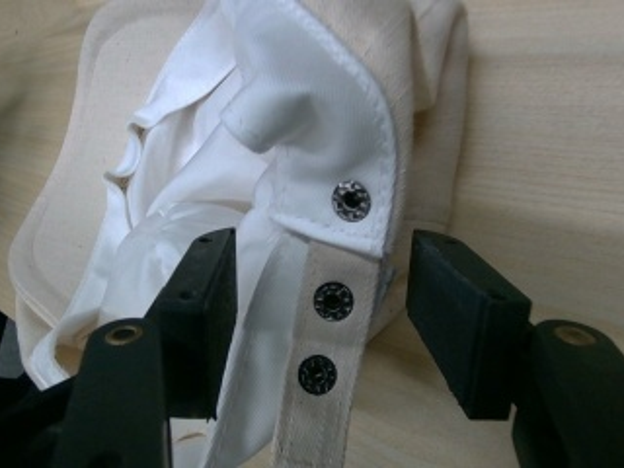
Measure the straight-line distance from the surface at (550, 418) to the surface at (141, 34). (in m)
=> 0.292
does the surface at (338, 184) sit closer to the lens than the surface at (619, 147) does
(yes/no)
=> yes
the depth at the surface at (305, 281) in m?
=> 0.107
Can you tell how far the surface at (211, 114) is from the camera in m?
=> 0.214
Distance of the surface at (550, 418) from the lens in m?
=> 0.063
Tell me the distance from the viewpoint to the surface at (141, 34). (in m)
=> 0.264
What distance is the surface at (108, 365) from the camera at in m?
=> 0.059
